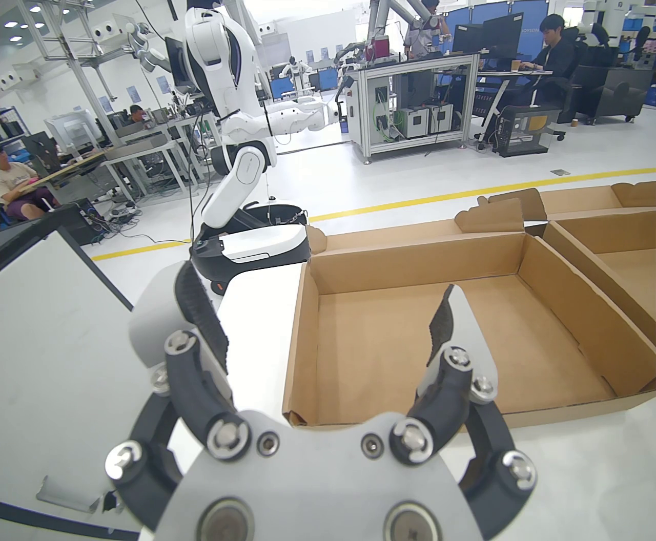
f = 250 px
- depth of the point at x=444, y=211 relative to the point at x=106, y=362, how much more
Report lengths in m. Tell me briefly.
- It's 1.49 m deeper.
- Which is closer to where the photo was taken from, the point at x=146, y=188 or the point at x=310, y=203? Tell me briefly.
- The point at x=310, y=203 sits closer.
- Report the depth value at the point at x=426, y=128. Report lengths in m. Tell me briefly.
- That's 2.80 m.
- Where along the depth axis is the point at x=546, y=111, counting from the camera? Report lengths in m. Tell me briefly.
- It's 2.25 m away.
